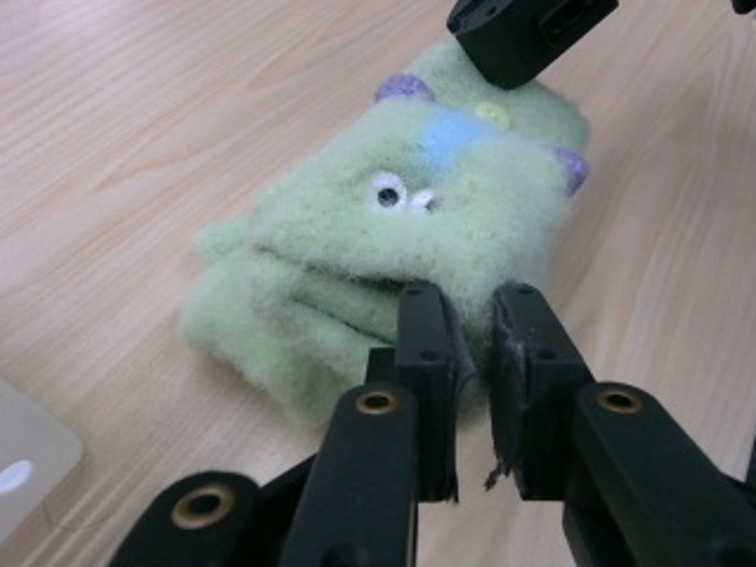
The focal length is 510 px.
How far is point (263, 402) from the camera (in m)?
0.165
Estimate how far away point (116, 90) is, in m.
0.245
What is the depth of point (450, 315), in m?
0.088
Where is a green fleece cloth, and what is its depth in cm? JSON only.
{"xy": [426, 199], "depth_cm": 9.7}
